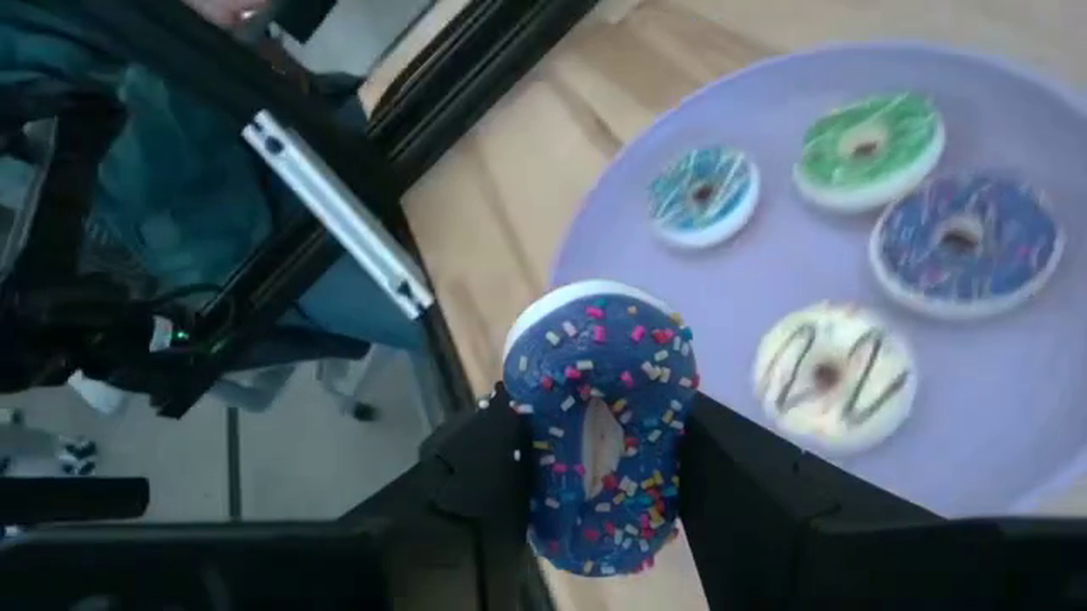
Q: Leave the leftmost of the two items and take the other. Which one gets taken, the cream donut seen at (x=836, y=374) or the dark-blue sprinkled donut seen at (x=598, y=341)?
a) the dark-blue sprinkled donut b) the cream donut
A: b
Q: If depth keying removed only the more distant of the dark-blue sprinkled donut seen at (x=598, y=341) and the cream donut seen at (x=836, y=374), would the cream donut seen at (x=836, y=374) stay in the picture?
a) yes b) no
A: b
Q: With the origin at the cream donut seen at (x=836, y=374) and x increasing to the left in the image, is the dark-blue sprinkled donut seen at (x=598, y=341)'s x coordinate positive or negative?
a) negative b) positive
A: b
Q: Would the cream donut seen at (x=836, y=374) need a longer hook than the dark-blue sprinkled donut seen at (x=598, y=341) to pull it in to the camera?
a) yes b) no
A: a
